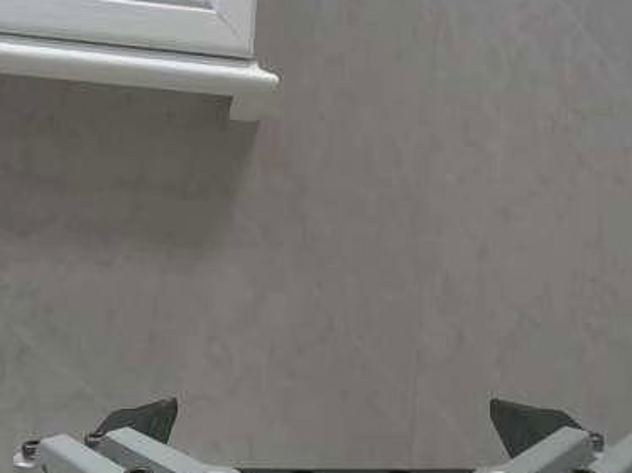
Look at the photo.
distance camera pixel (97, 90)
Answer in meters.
0.575 meters
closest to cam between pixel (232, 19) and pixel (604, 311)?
Pixel (232, 19)
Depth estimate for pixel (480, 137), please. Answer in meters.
0.640 meters
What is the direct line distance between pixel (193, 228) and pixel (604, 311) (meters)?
0.412 meters
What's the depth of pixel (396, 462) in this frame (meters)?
0.618 meters
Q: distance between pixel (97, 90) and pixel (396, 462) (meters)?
0.437 meters
